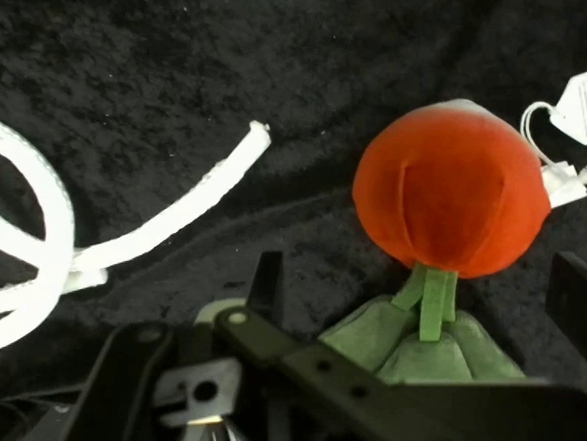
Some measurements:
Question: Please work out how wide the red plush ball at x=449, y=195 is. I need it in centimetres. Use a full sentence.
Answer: The red plush ball at x=449, y=195 has a width of 7.7 centimetres.

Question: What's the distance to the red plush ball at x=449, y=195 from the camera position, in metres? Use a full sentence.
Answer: The red plush ball at x=449, y=195 lies at roughly 0.191 metres from the camera.

